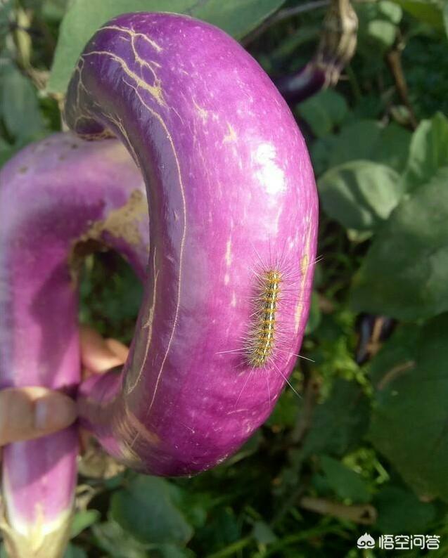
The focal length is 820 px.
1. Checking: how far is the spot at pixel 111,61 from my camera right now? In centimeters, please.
Approximately 28.0 cm
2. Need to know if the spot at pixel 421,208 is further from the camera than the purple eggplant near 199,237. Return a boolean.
True
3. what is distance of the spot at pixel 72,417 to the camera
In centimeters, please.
Approximately 36.6 cm
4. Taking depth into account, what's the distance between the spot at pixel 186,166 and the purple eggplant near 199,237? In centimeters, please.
Approximately 2.3 cm
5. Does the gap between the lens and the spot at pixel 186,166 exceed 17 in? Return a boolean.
False
